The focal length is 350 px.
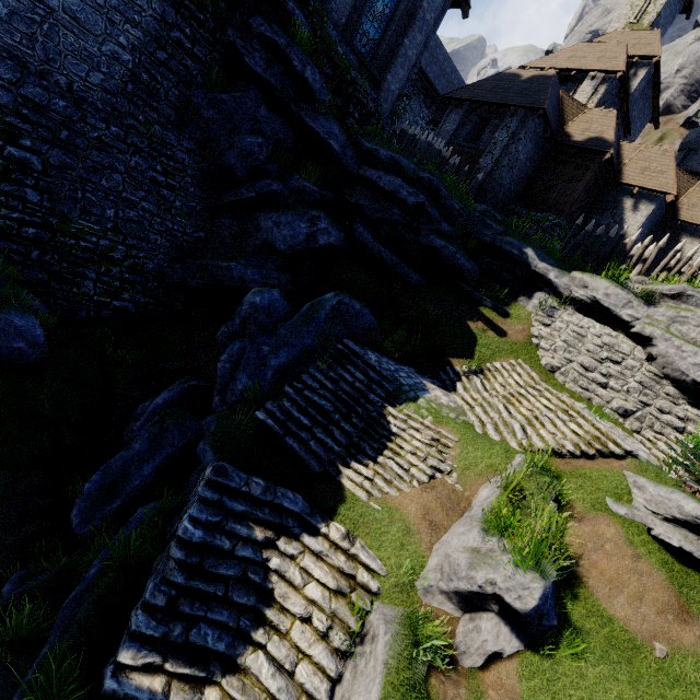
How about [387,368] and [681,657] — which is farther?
[387,368]

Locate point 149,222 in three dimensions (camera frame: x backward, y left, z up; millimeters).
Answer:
(-12867, 7379, 4684)

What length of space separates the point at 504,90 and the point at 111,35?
19650mm

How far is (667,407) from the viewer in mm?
12055

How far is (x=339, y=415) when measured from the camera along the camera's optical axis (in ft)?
31.2

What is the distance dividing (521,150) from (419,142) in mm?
6696

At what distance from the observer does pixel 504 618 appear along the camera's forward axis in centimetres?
608

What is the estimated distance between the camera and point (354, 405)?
974 centimetres

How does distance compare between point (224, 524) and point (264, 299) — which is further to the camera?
point (264, 299)

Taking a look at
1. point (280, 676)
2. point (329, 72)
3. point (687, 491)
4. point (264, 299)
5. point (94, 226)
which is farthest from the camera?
point (329, 72)

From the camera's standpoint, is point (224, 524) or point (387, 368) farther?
point (387, 368)

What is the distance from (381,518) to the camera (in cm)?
748

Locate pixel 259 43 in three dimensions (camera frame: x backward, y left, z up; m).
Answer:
(-11.55, 2.98, 10.13)

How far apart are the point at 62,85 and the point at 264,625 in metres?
15.0

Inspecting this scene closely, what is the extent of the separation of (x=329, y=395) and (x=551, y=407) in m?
7.10

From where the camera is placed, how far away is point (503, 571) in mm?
5910

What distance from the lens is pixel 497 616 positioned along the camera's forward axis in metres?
6.09

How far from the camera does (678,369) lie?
460 inches

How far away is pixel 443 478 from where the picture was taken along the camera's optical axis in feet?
27.9

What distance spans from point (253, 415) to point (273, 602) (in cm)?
434

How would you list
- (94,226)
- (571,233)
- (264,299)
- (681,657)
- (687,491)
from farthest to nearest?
(571,233) > (94,226) > (264,299) > (687,491) > (681,657)

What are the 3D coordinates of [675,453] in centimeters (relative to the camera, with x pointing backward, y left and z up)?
(-1052, -978, -311)

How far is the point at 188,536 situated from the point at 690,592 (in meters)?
9.23
